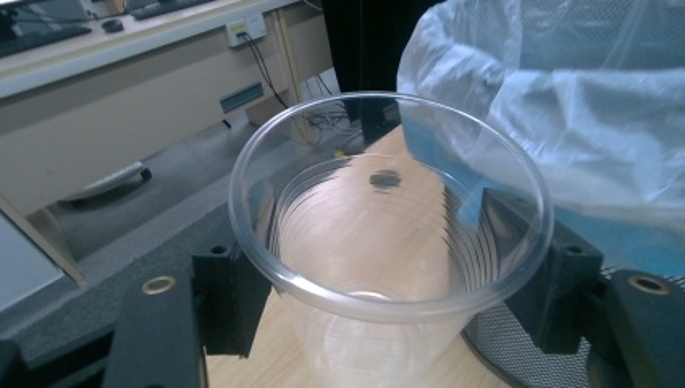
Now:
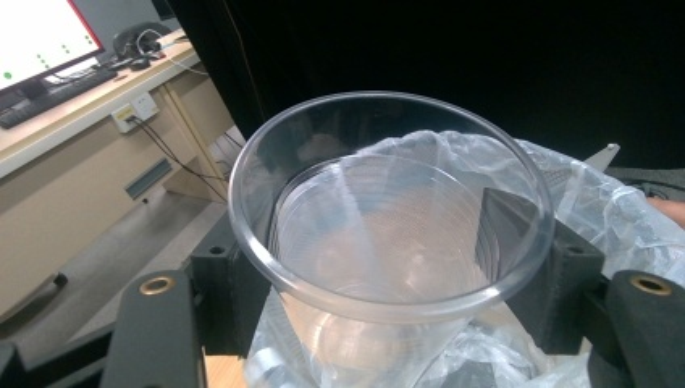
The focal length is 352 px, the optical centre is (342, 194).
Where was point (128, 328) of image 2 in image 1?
on the gripper
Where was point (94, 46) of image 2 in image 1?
out of view
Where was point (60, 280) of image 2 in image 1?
[145, 174]
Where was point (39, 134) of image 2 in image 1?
[164, 28]
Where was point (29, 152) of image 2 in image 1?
[153, 41]
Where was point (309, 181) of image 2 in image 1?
moved
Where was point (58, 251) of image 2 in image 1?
[154, 139]
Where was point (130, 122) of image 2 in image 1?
[240, 37]
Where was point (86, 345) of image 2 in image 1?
on the gripper
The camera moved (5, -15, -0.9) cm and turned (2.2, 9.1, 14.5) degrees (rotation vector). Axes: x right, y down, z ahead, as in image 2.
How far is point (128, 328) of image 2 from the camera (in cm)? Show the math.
Same point in image 1: it moves with the camera, so can't triangulate
Estimated depth ≈ 5.7 cm
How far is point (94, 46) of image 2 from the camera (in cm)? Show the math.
Same point in image 1: out of view, so can't triangulate
Estimated depth ≈ 150.1 cm
